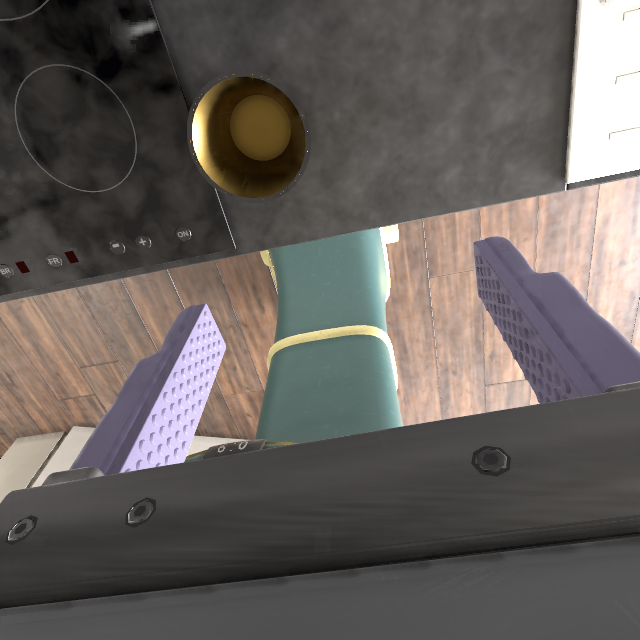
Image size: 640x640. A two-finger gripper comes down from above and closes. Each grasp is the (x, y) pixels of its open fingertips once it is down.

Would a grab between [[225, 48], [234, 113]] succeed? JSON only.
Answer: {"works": true}

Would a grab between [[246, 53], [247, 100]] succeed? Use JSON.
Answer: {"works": true}

